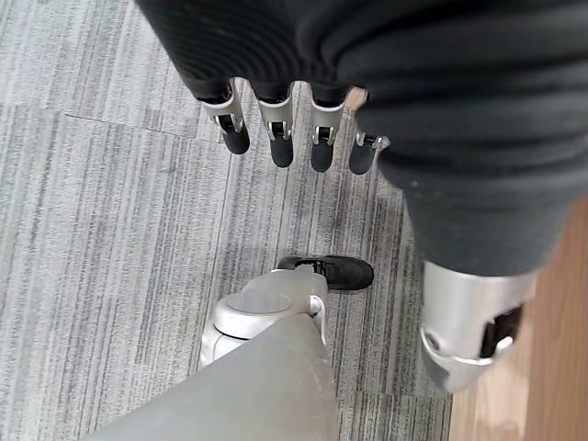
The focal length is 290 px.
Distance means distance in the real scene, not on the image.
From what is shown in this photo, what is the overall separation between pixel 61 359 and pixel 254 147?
1.746 feet

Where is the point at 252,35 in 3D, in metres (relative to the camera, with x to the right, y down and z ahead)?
(-0.011, -0.045, 0.065)

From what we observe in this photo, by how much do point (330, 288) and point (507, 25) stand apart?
534mm

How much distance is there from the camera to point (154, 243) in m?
0.550

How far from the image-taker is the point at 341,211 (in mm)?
585

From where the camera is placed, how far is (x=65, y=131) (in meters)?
0.547

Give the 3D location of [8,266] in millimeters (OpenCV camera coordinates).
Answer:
(-536, 57, 525)

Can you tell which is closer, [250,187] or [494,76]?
[494,76]

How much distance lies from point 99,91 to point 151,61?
114 mm

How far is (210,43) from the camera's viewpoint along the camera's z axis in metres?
0.071

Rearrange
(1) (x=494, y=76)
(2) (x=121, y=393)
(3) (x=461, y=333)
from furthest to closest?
(2) (x=121, y=393) → (3) (x=461, y=333) → (1) (x=494, y=76)

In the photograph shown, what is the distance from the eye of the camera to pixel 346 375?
567mm

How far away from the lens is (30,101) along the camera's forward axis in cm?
54.3

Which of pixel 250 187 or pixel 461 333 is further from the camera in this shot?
pixel 250 187

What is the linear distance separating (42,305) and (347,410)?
0.604m

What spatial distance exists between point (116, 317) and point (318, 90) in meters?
0.575

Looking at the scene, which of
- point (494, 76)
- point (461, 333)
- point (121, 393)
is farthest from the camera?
point (121, 393)

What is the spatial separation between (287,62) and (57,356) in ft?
2.242

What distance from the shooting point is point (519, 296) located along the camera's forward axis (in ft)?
0.218

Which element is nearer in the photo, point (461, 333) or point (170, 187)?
point (461, 333)

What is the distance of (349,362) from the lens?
0.569m

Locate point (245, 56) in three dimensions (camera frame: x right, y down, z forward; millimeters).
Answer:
(-14, -45, 73)

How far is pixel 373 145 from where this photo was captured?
0.165 m
